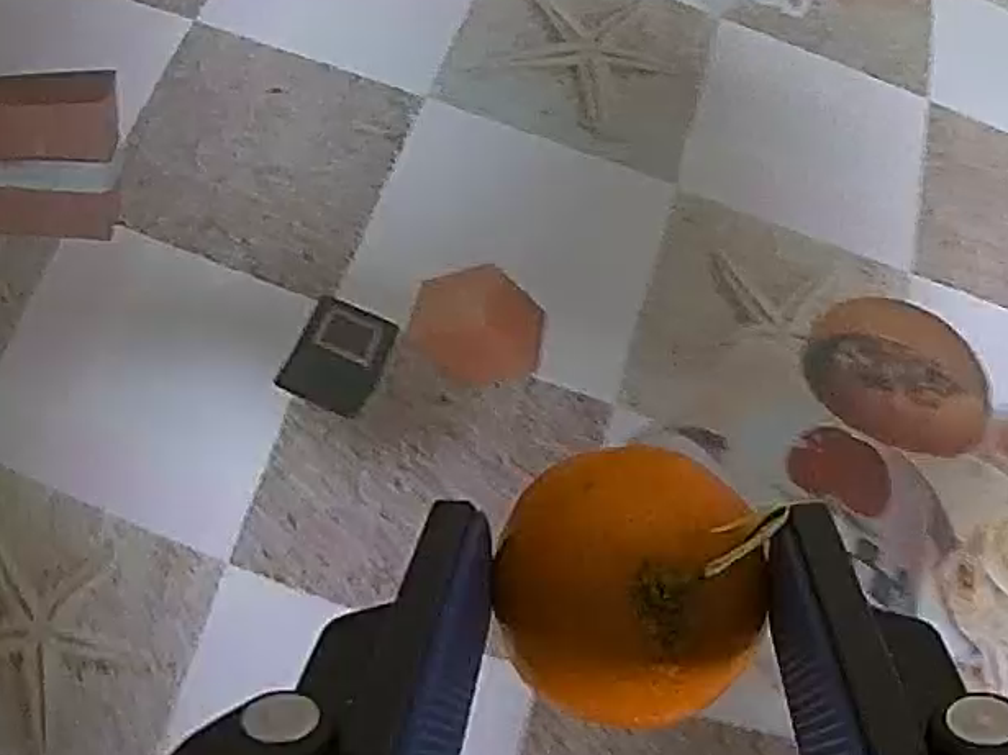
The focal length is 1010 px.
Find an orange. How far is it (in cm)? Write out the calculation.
Location: (613, 623)
Edge pixels: (502, 542), (759, 628)
Apparent size = √((759 − 502)² + (628 − 542)²) = 271 px
Physical size ≈ 3.3 cm
Distance = focal length × physical size ÷ apparent size = 1010 × 3.3 ÷ 271 = 12.3 cm
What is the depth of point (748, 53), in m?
0.28
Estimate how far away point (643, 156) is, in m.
0.26
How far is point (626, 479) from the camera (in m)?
0.12
